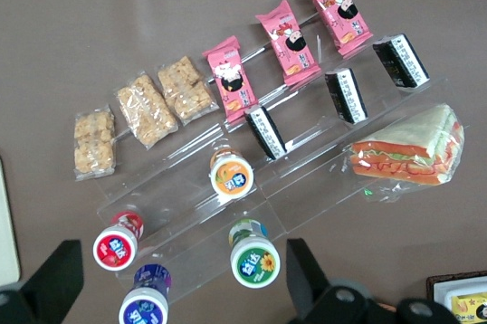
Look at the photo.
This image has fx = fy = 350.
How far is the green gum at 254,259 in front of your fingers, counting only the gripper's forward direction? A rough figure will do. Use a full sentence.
Moving straight along its axis, the tool tip reaches the level of the green gum at 254,259 after 9 in.
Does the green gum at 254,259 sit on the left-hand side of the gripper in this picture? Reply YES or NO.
NO
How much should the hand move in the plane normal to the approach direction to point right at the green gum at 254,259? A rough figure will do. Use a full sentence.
To center the green gum at 254,259 on the tool axis, the gripper moves 2 in right and 5 in down.
